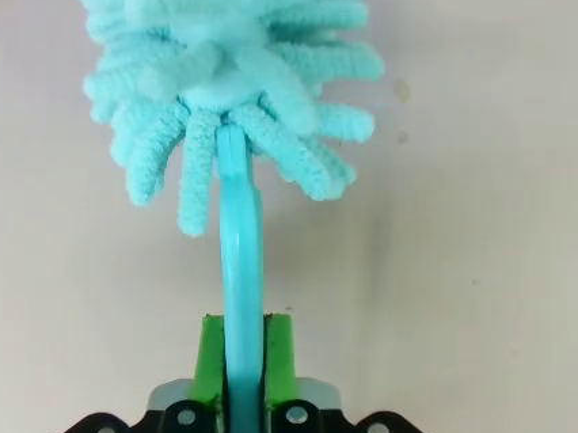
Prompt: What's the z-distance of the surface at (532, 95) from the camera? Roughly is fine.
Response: Around 23 cm.

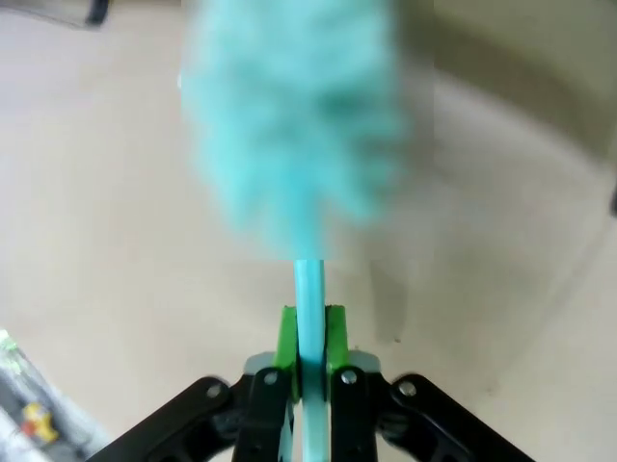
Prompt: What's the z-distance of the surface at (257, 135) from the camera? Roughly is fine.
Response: Around 11 cm.

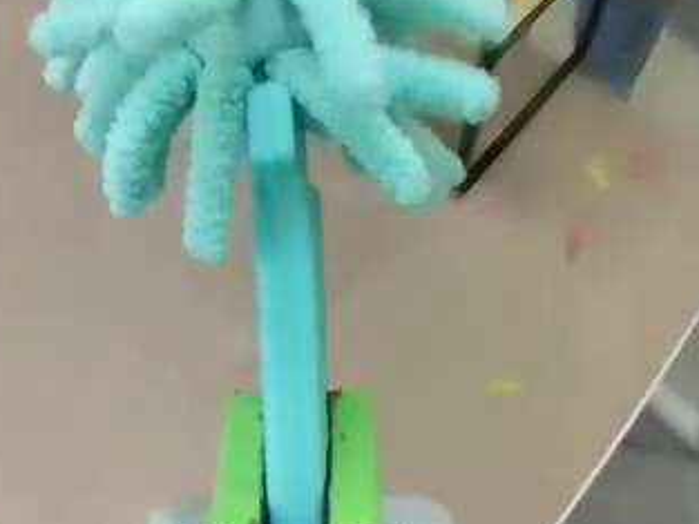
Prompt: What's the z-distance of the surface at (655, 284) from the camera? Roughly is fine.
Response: Around 60 cm.

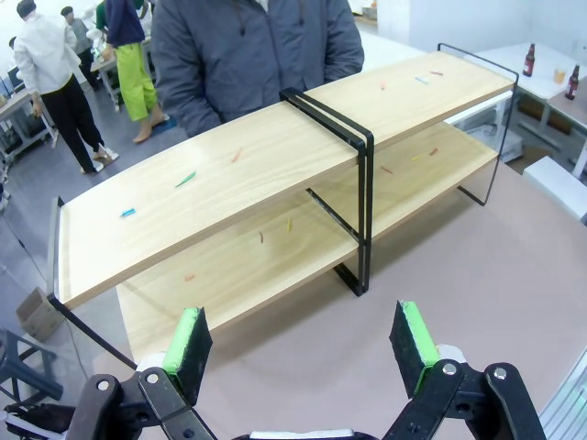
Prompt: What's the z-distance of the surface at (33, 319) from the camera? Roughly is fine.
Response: Around 133 cm.

